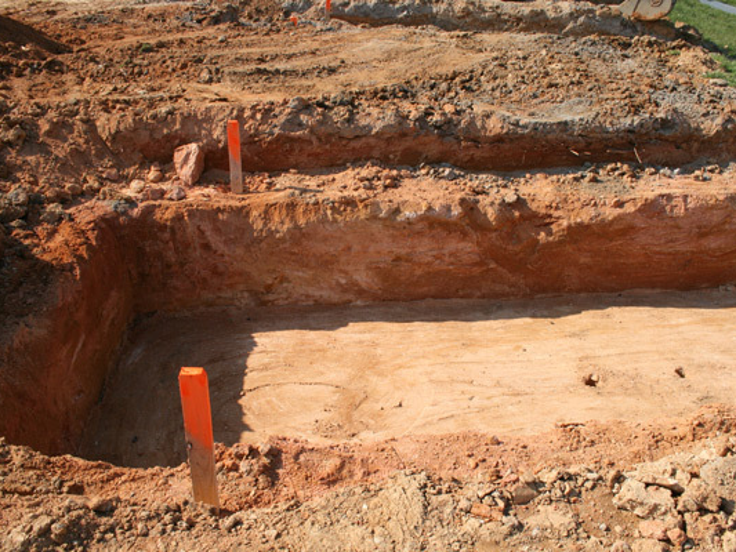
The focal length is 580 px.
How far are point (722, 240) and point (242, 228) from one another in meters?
5.68

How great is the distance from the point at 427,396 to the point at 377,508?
2.08 meters

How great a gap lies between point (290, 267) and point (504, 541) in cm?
397

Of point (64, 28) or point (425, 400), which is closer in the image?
point (425, 400)

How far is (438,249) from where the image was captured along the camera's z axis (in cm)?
660

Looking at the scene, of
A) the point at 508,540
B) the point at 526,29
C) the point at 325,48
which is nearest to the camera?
the point at 508,540

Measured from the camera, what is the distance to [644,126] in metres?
7.00

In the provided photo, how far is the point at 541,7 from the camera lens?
1258cm

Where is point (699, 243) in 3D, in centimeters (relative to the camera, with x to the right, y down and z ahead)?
(397, -39, 678)

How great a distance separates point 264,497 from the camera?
3.88m

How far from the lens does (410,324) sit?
21.9 ft

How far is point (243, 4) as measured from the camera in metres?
11.6

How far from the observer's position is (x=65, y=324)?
5193 mm

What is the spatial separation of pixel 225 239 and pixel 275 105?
67.8 inches

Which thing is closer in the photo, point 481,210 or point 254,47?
point 481,210

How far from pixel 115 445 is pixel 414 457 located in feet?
9.48

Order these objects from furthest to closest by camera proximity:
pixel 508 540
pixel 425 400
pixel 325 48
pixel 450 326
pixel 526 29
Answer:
pixel 526 29
pixel 325 48
pixel 450 326
pixel 425 400
pixel 508 540

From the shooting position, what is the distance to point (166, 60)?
8.05 metres

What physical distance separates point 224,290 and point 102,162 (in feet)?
6.53

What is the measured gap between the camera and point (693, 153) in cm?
724

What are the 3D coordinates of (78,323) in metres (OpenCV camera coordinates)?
(-2.66, 0.44, 5.36)

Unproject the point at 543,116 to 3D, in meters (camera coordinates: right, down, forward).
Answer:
(2.16, -1.97, 7.03)
